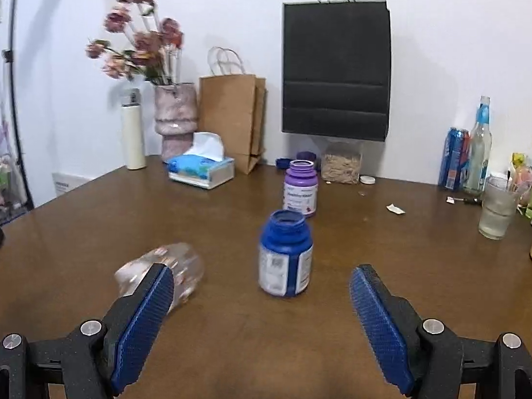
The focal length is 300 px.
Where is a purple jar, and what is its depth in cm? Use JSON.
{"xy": [301, 186], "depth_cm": 52.9}
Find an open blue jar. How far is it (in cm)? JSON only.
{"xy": [285, 253], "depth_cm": 32.6}
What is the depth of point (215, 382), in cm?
23.3
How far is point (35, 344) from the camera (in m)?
0.062
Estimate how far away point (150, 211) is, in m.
0.571
